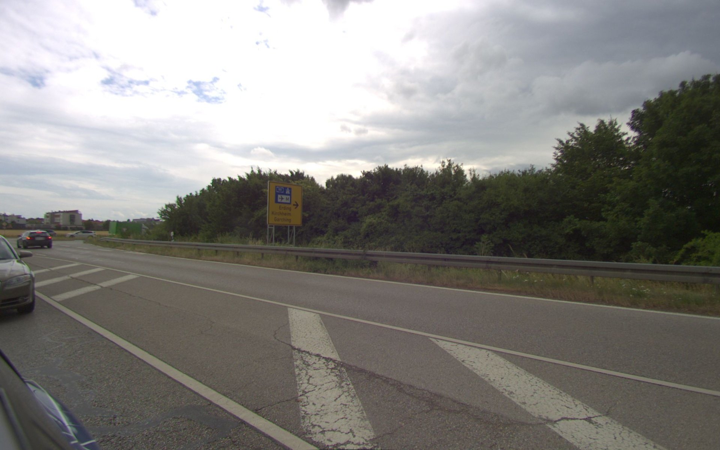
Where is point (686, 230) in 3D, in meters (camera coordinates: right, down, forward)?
(13.90, 0.29, 15.67)

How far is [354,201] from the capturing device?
26934 mm

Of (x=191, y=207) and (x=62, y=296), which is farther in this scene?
(x=191, y=207)

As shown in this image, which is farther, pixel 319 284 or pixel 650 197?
pixel 650 197

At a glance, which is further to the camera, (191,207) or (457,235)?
(191,207)

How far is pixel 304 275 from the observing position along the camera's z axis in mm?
12011

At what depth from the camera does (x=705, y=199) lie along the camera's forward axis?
14.2 meters

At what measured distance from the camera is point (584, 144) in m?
21.1

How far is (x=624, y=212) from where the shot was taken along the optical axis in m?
16.6

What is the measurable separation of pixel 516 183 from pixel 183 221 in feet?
106

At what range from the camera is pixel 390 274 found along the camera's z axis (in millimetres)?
10811

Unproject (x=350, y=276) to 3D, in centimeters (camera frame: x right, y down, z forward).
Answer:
(-13, 158, 1139)

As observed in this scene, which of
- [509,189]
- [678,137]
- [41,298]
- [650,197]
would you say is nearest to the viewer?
[41,298]

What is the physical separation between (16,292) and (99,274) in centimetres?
703

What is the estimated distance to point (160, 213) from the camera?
38.8 metres

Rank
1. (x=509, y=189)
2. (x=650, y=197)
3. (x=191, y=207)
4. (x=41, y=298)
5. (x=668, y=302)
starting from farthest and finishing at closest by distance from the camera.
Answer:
(x=191, y=207) → (x=509, y=189) → (x=650, y=197) → (x=41, y=298) → (x=668, y=302)

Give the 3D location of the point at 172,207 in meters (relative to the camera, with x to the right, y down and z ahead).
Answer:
(-19.35, -1.72, 39.83)

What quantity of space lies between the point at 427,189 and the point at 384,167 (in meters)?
4.65

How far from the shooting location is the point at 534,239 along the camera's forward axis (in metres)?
19.0

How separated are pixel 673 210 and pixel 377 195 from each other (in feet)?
55.6

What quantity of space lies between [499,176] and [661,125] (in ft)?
30.2

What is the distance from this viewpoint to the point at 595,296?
733 cm

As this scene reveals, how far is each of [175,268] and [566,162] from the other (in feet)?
69.9
